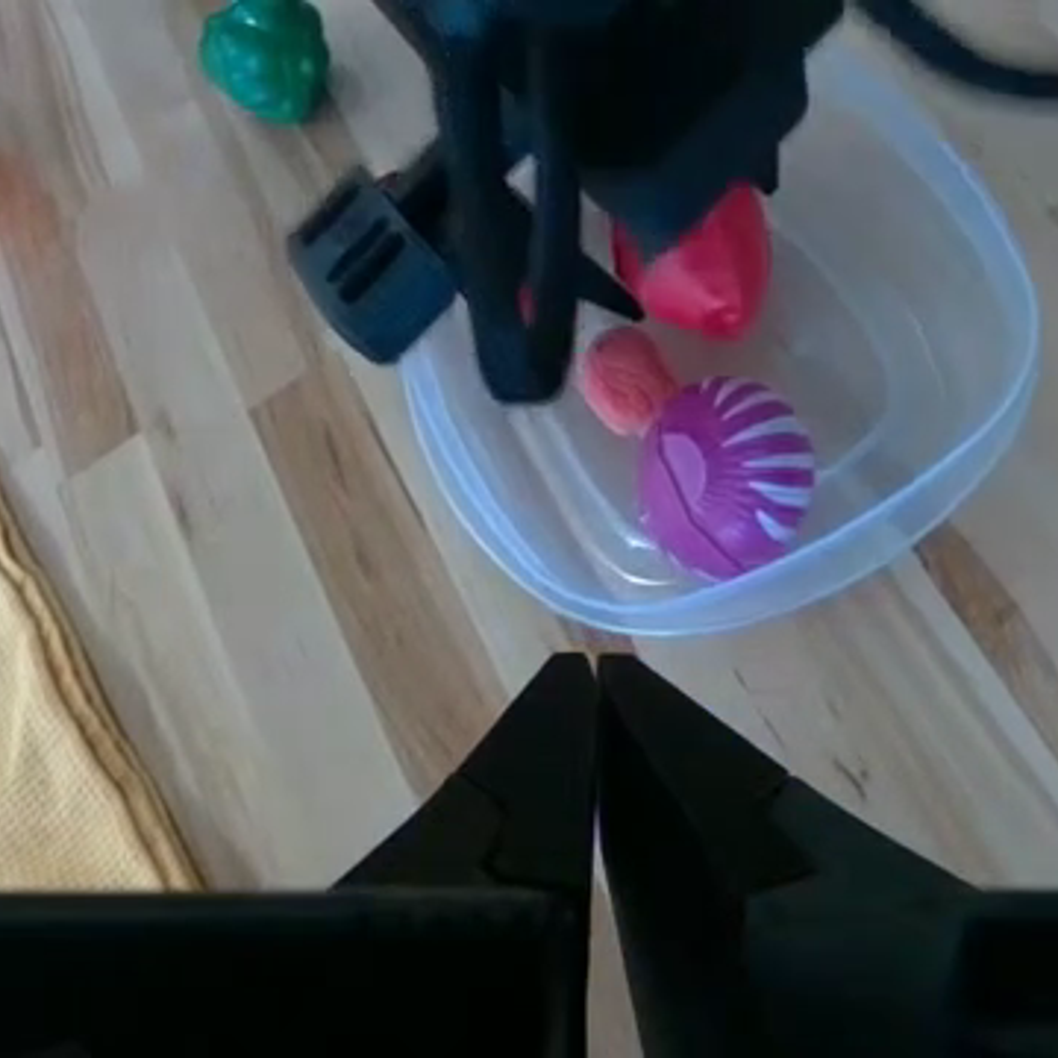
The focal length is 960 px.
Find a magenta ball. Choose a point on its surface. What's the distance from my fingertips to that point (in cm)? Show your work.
Where the fingertips would meet: pixel (610, 705), depth ≈ 11.0 cm
Magenta ball: pixel (727, 459), depth ≈ 26.1 cm
Ahead = object depth - fingertip depth = 26.1 - 11.0 = 15.1 cm
Right of the fingertips ≈ 4.6 cm
Down from the fingertips ≈ -4.1 cm
Straight-line distance = sqrt(ahead^2 + right^2 + down^2) = sqrt(15.1^2 + 4.6^2 + (-4.1)^2) = 16.3 cm
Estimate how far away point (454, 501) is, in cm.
30.3
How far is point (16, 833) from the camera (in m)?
0.313
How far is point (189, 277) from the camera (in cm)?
35.1
